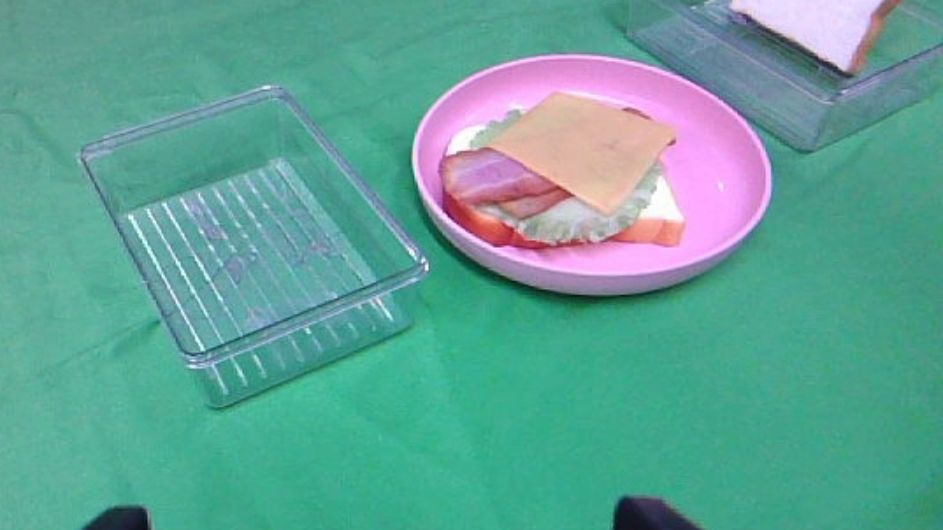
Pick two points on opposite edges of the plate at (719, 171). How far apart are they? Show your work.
Actual span ≈ 20.7 cm
Opposite edges: (415, 174), (770, 174)
Span in pixels = 770 − 415 = 355 px
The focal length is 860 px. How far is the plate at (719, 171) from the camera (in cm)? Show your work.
Depth = focal length × actual span / span in pixels = 860 × 20.7 / 355 = 50.1 cm
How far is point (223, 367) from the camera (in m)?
0.424
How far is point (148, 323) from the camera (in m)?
0.483
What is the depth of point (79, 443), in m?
0.433
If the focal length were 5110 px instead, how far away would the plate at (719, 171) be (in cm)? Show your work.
Depth = focal length × actual span / span in pixels = 5110 × 20.7 / 355 = 298.0 cm
